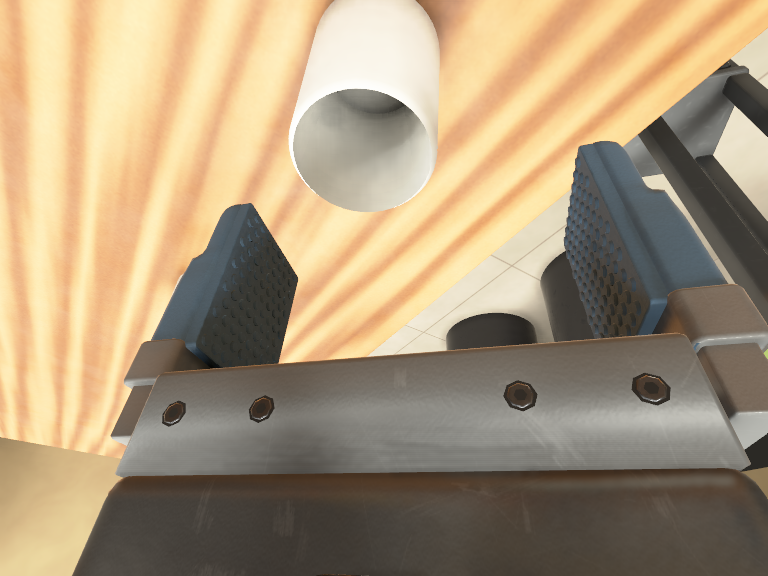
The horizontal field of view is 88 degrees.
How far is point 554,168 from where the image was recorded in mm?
354

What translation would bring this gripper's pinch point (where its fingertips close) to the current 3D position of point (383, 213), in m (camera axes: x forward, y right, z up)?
(0.274, -0.010, 0.054)

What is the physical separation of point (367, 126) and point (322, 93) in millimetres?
120

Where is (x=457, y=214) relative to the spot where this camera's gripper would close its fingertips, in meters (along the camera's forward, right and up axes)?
(0.270, 0.064, 0.053)

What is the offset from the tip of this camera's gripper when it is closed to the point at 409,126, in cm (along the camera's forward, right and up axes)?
(15.5, 0.9, 9.4)

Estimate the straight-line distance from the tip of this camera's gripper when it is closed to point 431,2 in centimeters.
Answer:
21.4

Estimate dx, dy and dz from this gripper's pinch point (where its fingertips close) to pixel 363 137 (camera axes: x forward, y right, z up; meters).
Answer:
(0.164, -0.024, 0.090)

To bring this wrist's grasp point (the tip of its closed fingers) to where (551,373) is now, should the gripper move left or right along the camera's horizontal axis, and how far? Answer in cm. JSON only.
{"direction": "right", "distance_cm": 1.7}

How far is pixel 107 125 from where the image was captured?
0.34 m

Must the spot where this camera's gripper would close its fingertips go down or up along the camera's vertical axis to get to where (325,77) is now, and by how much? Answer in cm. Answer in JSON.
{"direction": "up", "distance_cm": 8.1}

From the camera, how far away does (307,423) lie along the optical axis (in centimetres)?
6.6

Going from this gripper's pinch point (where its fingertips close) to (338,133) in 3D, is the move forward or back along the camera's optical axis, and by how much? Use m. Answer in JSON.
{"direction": "forward", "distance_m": 0.152}

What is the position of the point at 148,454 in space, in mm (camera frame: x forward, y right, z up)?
(69, -41, -29)

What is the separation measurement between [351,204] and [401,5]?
126mm

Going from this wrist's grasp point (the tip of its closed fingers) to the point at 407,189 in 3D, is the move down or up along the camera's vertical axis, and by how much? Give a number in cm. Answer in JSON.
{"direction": "up", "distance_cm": 3.8}

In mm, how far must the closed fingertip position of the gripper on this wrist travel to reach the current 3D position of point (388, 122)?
206

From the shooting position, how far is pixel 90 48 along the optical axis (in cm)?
29.4

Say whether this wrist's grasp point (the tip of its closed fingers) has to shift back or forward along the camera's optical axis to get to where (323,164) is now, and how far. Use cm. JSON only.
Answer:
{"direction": "forward", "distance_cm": 12.2}

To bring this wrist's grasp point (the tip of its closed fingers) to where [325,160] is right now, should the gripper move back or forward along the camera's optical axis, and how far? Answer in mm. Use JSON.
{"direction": "forward", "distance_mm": 126}

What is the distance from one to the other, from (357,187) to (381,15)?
9.7cm
